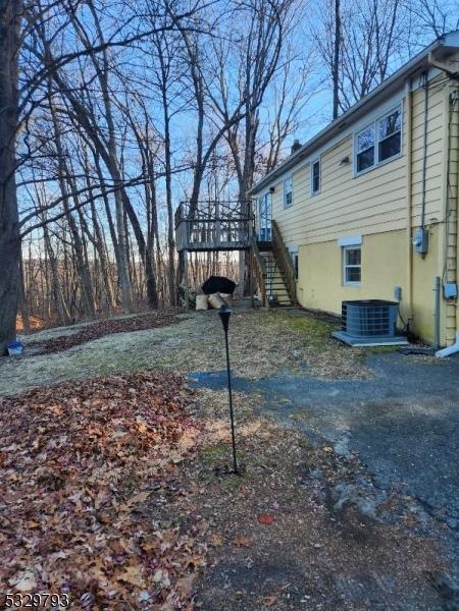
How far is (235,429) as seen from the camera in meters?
3.93

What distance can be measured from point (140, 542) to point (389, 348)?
18.6 feet

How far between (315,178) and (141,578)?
11.2m

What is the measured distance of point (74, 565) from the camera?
6.97ft

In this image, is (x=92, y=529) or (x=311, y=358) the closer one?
(x=92, y=529)

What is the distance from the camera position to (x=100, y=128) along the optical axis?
7.65 meters

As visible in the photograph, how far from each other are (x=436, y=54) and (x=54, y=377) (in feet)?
25.5

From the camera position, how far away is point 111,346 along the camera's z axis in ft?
28.9

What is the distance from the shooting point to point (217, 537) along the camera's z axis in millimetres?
2428

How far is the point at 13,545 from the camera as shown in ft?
7.47

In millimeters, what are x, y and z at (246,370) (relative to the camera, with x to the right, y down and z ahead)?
(257, 988, 6148)

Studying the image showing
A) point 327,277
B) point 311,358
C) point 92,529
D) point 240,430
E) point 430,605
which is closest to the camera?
point 430,605

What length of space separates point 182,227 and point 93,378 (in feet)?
31.5

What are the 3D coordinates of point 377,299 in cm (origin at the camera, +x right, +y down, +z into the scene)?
(304, -11, 826)

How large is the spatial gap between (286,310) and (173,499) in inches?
401

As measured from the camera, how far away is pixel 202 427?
13.2 feet

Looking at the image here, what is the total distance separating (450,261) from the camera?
645 cm

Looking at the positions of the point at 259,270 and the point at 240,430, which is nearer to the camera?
the point at 240,430

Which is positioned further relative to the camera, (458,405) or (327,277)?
(327,277)

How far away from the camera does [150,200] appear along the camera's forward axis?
23125 millimetres

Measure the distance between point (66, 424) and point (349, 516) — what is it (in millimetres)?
2624

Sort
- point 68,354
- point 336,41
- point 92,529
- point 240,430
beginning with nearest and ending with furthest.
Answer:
1. point 92,529
2. point 240,430
3. point 68,354
4. point 336,41

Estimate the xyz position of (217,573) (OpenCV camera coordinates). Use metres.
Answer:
(-0.06, 1.43, 2.14)
